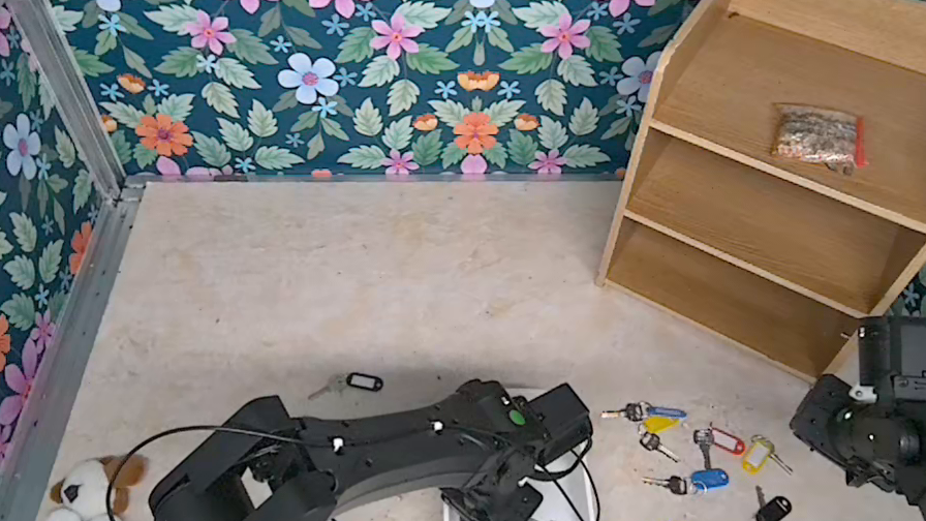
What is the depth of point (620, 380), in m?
1.016
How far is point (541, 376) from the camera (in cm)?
100.5
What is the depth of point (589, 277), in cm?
110.1
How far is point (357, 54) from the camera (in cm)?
109.3
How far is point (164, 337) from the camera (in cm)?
104.7
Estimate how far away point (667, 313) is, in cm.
104.9
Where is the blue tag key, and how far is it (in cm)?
(715, 478), 91.2 cm
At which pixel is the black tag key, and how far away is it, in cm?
(362, 381), 99.4 cm
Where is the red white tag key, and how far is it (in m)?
(708, 437), 0.944 m
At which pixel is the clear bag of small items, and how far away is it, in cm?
(838, 141), 78.7 cm
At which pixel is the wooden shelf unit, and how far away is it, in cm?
(809, 133), 79.9 cm
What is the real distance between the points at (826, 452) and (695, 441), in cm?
24.0
